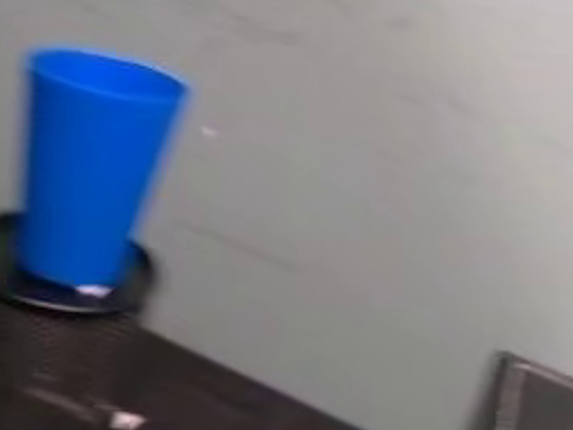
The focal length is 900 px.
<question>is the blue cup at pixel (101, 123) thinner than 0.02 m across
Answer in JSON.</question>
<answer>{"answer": false}</answer>
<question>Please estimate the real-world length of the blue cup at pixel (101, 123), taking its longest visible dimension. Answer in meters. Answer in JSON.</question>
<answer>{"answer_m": 0.095}</answer>
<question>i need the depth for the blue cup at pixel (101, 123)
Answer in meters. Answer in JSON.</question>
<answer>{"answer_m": 0.321}</answer>
